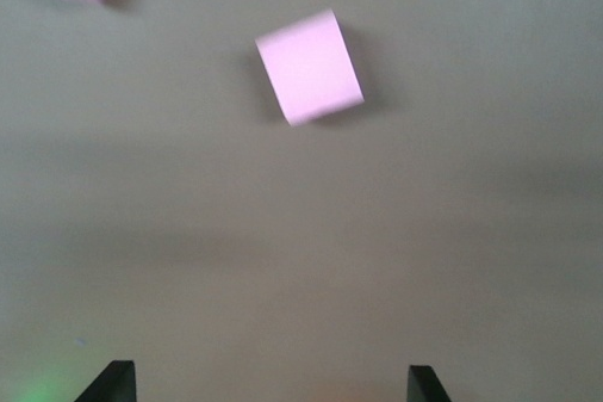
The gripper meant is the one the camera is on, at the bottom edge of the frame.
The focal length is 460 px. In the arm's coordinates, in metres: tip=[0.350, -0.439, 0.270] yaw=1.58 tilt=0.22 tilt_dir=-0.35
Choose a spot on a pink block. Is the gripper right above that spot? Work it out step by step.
Pink block: at (310, 69)
Where the gripper would land: (313, 194)
Offset right in the picture ≈ 0.003 m
Offset up in the picture ≈ 0.110 m
Picture right, in the arm's axes = (cos(yaw), sin(yaw)) = (cos(1.58), sin(1.58)) = (-0.009, 1.000)
Picture up, in the arm's axes = (-sin(yaw), cos(yaw)) = (-1.000, -0.009)
Move = offset right · picture right + offset up · picture up = 0.003 · (-0.009, 1.000) + 0.110 · (-1.000, -0.009) = (-0.110, 0.002) m
Goal = tip + move = (0.350, -0.439) + (-0.110, 0.002) = (0.240, -0.437) m
Length of the move = √((-0.110)² + 0.002²) = 0.110 m
Lined up (within 0.02 m)? 0.110 ≥ 0.02, so no
